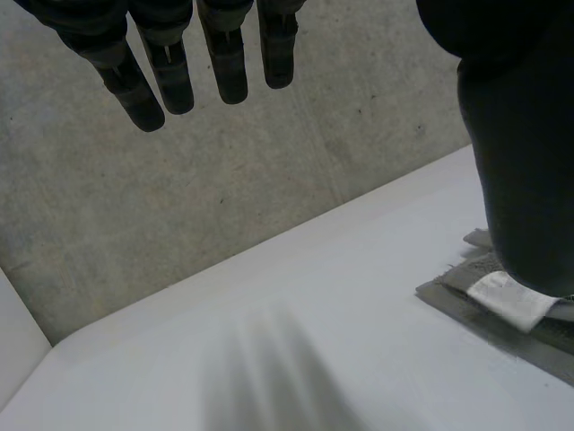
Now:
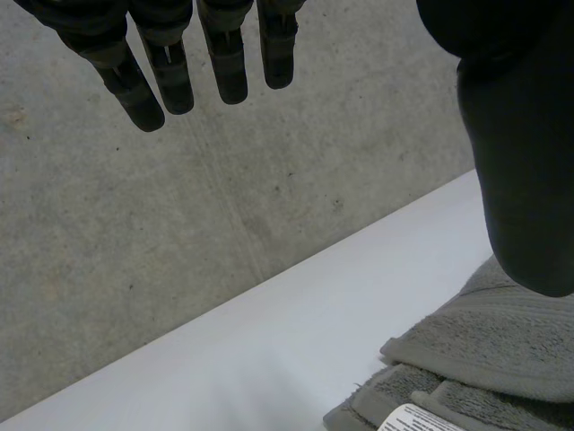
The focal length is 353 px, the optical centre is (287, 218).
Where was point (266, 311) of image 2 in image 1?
[351, 226]
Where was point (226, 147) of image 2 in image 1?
[310, 67]
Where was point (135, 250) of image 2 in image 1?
[225, 167]
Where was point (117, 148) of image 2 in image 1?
[209, 66]
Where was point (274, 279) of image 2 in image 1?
[354, 202]
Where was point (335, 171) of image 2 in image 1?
[420, 95]
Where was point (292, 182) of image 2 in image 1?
[375, 105]
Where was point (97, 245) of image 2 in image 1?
[192, 161]
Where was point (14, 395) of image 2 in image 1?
[130, 288]
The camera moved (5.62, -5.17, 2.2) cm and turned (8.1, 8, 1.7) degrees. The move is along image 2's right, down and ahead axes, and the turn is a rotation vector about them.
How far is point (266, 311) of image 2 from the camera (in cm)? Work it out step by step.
In image 1: (351, 226)
Lens distortion: small
With the camera's turn undone = (351, 226) rotated by (-8.1, -8, -1.7) degrees = (302, 275)
Parallax in x = 302 - 266 = 36 px
Pixels from centre = 302 - 287 = 15 px
Depth = (focal length · move right - pixels from centre · move ahead) / parallax = (353 · 5.62 - 15 · 2.2) / 36 = (1983.86 - 33) / 36 = 1950.86 / 36 = 54.2 cm
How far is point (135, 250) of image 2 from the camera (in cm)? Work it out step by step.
In image 1: (225, 167)
Lens distortion: small
With the camera's turn undone = (225, 167) rotated by (-8.1, -8, -1.7) degrees = (173, 219)
Parallax in x = 173 - 135 = 38 px
Pixels from centre = 173 - 287 = -114 px
Depth = (focal length · move right - pixels from centre · move ahead) / parallax = (353 · 5.62 - (-114) · 2.2) / 38 = (1983.86 - (-250.8)) / 38 = 2234.66 / 38 = 58.8 cm
